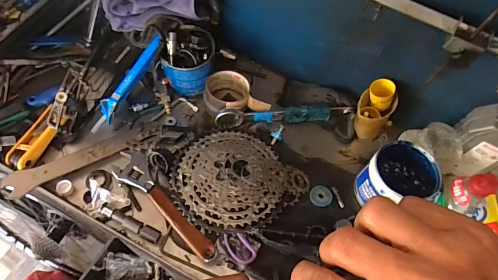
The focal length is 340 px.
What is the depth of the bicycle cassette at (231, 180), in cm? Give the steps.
Edges: (169, 180), (309, 181)
Real size parallel to the image plane ≈ 23.5 cm
Size in the image = √((309 - 169)² + (181 - 180)²) = 140 px
Depth = focal length · real size / size in the image = 340 · 23.5 / 140 = 57.1 cm
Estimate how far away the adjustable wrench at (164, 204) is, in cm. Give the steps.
Edges: (114, 167), (211, 260)
Real size parallel to the image plane ≈ 22.0 cm
Size in the image = √((211 - 114)² + (260 - 167)²) = 134 px
Depth = focal length · real size / size in the image = 340 · 22.0 / 134 = 55.8 cm
